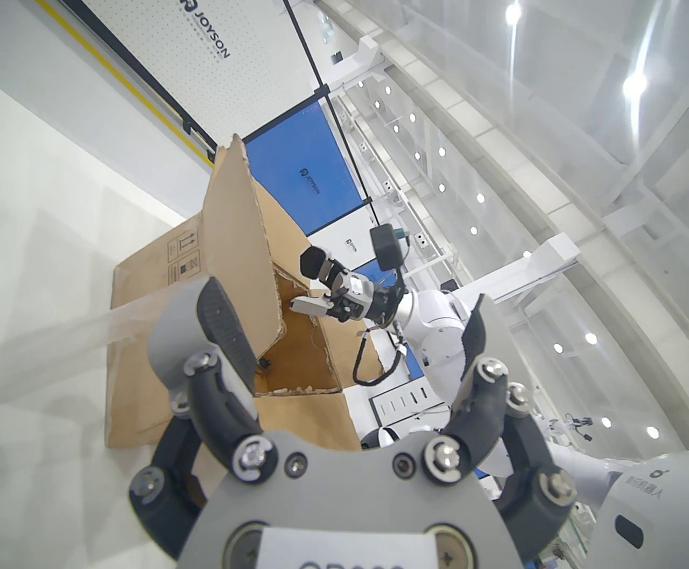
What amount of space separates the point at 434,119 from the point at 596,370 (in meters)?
7.085

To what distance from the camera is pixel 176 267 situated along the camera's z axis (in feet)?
0.996

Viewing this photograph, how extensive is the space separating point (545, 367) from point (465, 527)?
8.030 m

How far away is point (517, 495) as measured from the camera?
64 millimetres

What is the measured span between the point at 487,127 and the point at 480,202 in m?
1.743

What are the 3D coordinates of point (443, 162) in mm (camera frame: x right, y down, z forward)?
(2534, -3342, 6985)

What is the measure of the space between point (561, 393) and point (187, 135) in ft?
27.443

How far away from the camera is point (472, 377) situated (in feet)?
0.271

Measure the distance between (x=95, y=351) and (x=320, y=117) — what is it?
8.265 feet

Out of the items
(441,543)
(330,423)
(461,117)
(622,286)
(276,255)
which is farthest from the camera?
(461,117)

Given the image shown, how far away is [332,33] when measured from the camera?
705.8 cm

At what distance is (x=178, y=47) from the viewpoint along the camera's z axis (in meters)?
1.552

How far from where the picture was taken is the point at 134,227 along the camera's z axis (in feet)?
1.357

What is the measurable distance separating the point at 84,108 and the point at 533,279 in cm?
742.4

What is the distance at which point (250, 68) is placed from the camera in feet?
5.886

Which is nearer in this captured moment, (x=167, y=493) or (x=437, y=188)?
(x=167, y=493)

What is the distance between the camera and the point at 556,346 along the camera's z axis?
244.30 inches

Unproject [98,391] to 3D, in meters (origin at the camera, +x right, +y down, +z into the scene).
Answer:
(-0.281, 0.119, 0.268)

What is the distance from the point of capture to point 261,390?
1.688ft

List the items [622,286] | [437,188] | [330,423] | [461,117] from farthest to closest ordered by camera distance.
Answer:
[437,188] > [461,117] > [622,286] > [330,423]

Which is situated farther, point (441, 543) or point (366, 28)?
point (366, 28)

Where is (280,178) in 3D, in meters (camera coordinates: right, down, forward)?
(-0.727, -1.099, 2.623)
